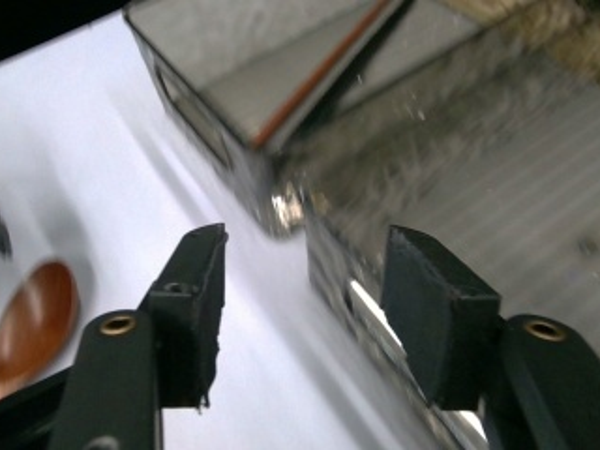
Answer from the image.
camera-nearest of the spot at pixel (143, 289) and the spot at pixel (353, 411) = spot at pixel (353, 411)
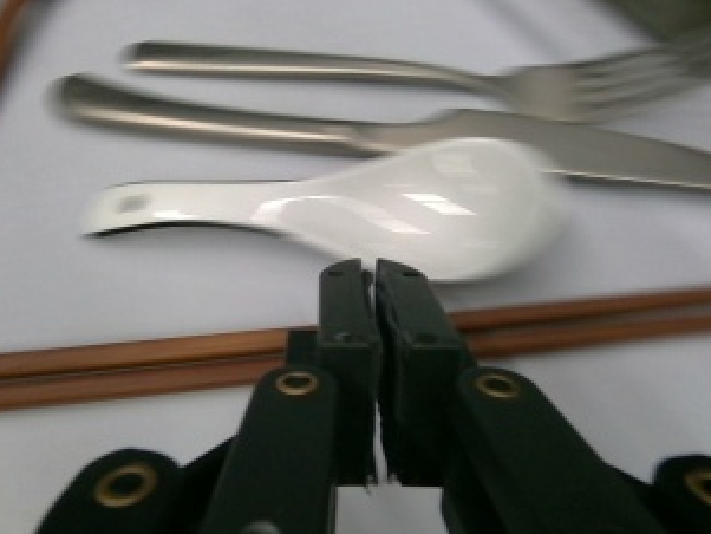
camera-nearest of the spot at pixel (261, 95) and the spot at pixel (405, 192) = spot at pixel (405, 192)
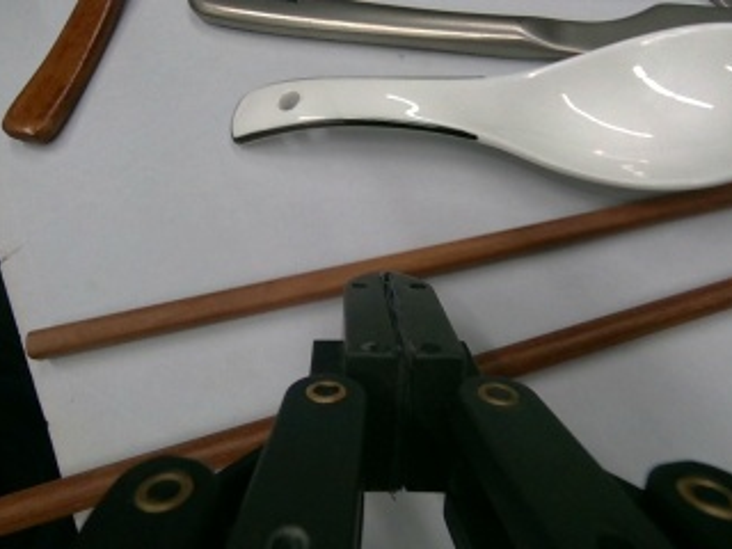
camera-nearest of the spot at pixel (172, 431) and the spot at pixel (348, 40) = spot at pixel (172, 431)
